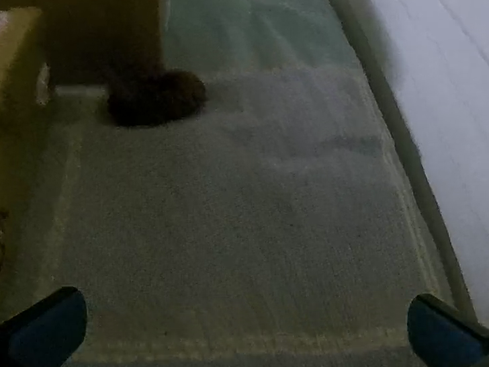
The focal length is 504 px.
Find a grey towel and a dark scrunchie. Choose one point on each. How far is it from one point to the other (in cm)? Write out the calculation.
Grey towel: at (238, 203), depth ≈ 19.8 cm
Dark scrunchie: at (156, 99), depth ≈ 22.5 cm
Difference across the image ≈ 6.0 cm
Depth difference = 22.5 − 19.8 = 2.7 cm
Total distance = √(difference across the image² + depth difference²) = √(6.0² + 2.7²) = 6.6 cm
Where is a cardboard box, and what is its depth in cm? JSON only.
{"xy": [91, 15], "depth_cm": 22.1}
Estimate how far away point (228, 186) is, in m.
0.204
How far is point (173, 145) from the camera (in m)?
0.217
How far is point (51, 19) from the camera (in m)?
0.218
